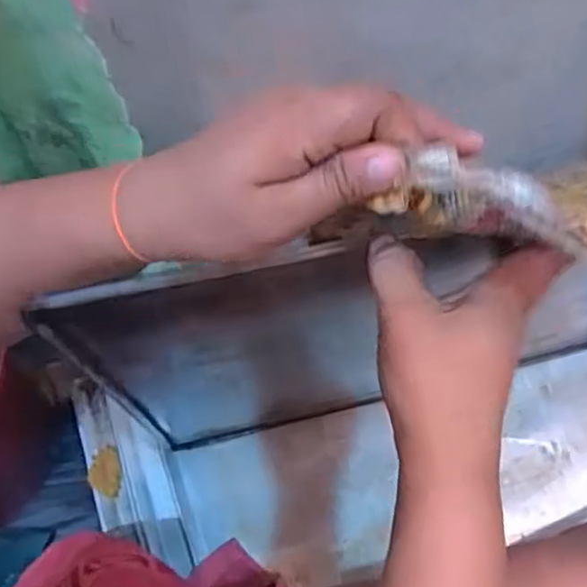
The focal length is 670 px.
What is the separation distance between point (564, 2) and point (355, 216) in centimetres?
32.8

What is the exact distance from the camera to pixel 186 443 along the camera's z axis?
2.071ft

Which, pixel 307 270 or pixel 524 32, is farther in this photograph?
pixel 524 32

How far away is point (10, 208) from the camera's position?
33.8cm

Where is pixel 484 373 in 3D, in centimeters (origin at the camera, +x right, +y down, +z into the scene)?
(7.9, 3.3, 26.8)

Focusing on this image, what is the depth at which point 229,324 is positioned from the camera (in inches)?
16.04

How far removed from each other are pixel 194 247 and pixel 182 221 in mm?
12

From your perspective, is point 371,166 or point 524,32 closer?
point 371,166

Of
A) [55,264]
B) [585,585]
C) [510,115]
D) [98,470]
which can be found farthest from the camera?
[98,470]

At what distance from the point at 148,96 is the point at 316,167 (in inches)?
11.33

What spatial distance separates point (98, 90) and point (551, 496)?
1.629 ft

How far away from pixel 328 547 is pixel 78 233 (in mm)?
397

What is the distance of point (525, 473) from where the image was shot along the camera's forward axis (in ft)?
1.99

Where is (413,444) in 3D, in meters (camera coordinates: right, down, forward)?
(0.049, 0.062, 0.269)

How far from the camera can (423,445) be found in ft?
0.87

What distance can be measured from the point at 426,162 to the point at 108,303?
0.613 ft

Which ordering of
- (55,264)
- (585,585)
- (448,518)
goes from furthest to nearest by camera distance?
(585,585)
(55,264)
(448,518)

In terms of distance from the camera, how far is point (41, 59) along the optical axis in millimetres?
426

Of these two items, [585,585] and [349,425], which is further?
[349,425]

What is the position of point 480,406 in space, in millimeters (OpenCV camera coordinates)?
(76, 46, 265)

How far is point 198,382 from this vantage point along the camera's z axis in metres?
0.49

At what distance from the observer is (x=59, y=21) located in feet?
1.30

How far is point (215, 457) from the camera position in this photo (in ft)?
2.18
